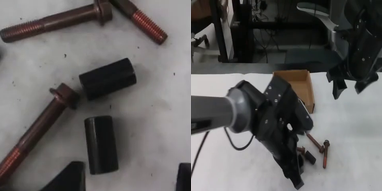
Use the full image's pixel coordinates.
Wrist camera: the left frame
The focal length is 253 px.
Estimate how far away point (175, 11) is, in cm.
18.4
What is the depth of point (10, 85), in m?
0.174
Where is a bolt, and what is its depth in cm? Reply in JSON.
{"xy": [33, 136], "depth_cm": 15.9}
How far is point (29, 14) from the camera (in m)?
0.181
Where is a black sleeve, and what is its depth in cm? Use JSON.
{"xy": [101, 144], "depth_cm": 15.6}
